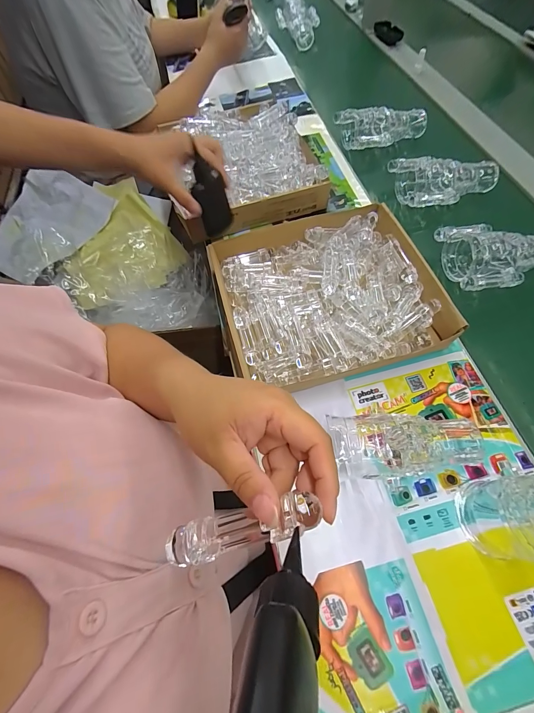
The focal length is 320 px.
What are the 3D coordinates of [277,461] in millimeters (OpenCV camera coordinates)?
(7, 70, 214)

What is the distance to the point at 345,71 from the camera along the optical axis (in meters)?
1.080

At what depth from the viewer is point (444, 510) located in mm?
372

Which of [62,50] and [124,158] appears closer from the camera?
[124,158]

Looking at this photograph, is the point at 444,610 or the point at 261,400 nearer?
the point at 261,400

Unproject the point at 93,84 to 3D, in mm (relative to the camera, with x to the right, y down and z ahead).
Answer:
(-380, -596, 685)

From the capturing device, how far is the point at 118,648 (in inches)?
7.25

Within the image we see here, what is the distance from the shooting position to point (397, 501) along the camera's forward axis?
379 mm

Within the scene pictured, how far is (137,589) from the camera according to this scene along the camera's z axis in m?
0.203

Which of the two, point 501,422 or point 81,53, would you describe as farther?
point 81,53

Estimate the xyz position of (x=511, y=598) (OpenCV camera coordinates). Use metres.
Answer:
(0.256, 0.253, 0.333)

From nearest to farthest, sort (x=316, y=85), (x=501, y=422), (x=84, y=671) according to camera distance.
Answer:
(x=84, y=671) < (x=501, y=422) < (x=316, y=85)

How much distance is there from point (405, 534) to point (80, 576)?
12.96 inches

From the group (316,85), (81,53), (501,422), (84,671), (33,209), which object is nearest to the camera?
(84,671)

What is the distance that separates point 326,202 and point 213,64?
0.579m

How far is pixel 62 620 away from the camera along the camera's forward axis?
170 mm

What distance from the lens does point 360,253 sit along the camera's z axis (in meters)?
0.515

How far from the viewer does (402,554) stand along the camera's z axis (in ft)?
1.161

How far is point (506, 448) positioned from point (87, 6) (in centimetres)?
98.2

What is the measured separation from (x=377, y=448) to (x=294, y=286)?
0.827 feet

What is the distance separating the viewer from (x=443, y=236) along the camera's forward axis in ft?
1.737

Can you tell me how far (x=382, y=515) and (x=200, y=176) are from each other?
0.491 m

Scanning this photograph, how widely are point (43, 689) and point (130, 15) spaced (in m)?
1.159
